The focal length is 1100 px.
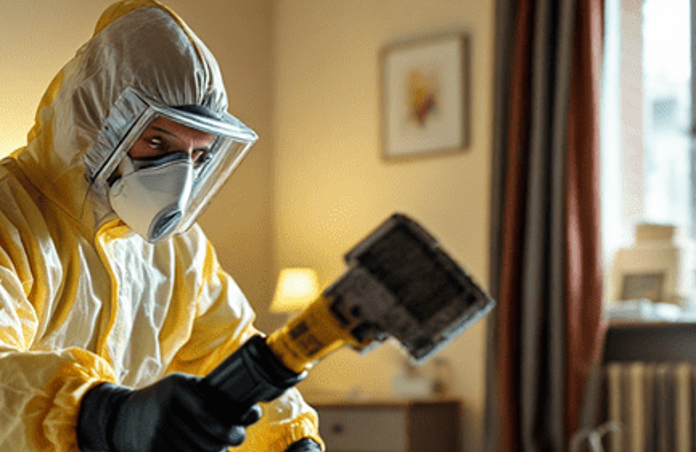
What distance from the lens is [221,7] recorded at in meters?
4.98

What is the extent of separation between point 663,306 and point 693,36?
3.31ft

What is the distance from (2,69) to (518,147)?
1.97 meters

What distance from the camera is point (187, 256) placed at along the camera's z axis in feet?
6.03

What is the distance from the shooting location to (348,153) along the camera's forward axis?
4973 millimetres

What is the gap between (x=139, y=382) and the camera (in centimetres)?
172

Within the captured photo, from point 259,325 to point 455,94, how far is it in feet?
4.52

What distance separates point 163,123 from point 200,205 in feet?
0.81

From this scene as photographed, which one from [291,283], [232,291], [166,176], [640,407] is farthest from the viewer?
[291,283]

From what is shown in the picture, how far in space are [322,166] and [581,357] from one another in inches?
62.7

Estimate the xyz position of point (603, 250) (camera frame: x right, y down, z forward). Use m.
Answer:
(0.98, 0.09, 4.28)

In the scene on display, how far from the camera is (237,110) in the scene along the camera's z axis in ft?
16.4

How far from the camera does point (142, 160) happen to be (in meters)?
1.51

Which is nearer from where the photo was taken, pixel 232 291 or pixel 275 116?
pixel 232 291

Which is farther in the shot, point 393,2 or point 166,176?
point 393,2

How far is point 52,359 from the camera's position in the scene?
1097 millimetres

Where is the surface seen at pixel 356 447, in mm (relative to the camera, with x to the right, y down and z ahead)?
(29, 840, 4208)

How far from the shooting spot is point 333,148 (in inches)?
198

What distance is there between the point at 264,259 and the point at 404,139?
926mm

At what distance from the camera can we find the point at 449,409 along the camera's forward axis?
4.42 metres

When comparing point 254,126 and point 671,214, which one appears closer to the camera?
point 671,214

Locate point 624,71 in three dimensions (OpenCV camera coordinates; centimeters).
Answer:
(108, -61, 437)

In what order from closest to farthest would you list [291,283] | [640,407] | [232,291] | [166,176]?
1. [166,176]
2. [232,291]
3. [640,407]
4. [291,283]
